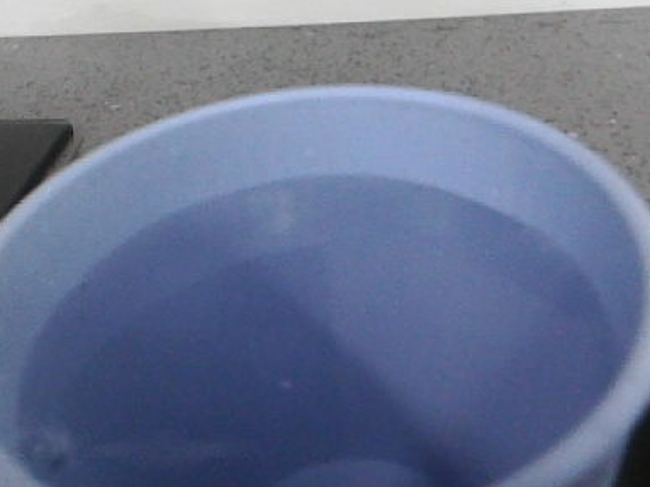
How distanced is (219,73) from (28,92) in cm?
8.9

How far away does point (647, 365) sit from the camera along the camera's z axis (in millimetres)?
80

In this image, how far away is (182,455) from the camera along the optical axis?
13.6cm

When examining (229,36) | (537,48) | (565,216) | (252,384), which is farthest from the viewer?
(229,36)

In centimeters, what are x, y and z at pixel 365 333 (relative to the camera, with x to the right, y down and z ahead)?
(0.7, 1.6, 14.6)

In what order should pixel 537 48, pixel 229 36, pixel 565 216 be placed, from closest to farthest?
pixel 565 216 → pixel 537 48 → pixel 229 36

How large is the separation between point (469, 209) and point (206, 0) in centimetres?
31.7

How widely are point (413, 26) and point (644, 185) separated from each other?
153 mm

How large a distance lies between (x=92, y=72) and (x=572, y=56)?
0.22 metres

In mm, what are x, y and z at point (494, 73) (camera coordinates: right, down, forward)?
(71, -71, 348)

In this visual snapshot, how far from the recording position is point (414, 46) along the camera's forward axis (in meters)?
0.37

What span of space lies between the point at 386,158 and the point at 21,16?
1.162 feet

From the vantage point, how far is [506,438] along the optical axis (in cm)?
13.4

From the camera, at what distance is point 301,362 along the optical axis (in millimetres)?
147

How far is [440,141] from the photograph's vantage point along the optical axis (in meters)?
0.13

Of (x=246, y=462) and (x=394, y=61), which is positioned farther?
(x=394, y=61)

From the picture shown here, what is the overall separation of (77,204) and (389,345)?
2.31 inches

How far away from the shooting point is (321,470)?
15.4cm

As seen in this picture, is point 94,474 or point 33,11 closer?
point 94,474

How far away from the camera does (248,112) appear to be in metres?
0.13

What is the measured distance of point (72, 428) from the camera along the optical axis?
112mm

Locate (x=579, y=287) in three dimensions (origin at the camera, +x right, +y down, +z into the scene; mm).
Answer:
(34, 6, 113)

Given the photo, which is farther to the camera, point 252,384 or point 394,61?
point 394,61
